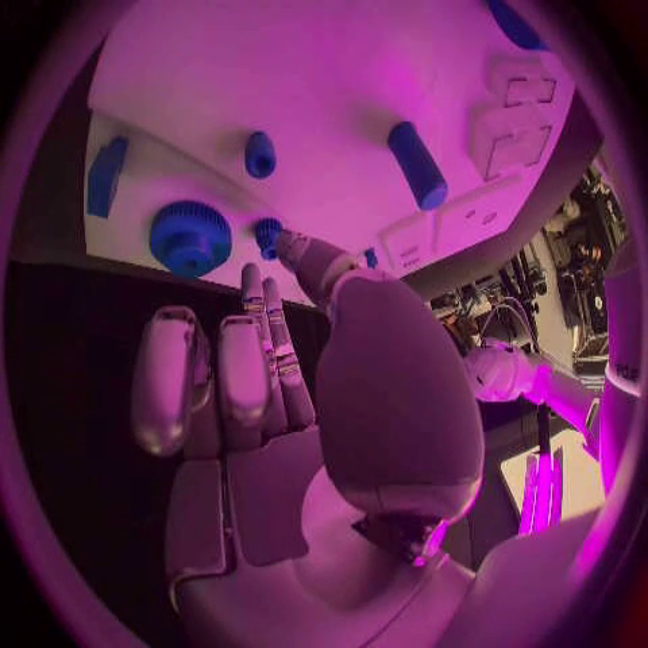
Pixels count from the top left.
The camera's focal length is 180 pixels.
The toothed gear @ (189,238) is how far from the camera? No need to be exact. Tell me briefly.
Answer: About 9 cm from the camera.
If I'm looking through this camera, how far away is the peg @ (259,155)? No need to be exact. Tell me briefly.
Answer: 6 cm from the camera.
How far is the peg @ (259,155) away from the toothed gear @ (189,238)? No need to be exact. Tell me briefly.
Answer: Close to 7 cm.
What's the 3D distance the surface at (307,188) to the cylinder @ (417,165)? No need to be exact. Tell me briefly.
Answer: Somewhere around 7 cm.
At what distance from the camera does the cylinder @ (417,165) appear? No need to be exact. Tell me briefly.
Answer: About 6 cm from the camera.
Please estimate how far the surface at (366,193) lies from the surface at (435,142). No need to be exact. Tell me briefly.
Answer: Estimated: 6 cm.
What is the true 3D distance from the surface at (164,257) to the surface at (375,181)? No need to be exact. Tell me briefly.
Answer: That's roughly 15 cm.
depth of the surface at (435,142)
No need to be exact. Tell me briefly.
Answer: It's roughly 8 cm from the lens.
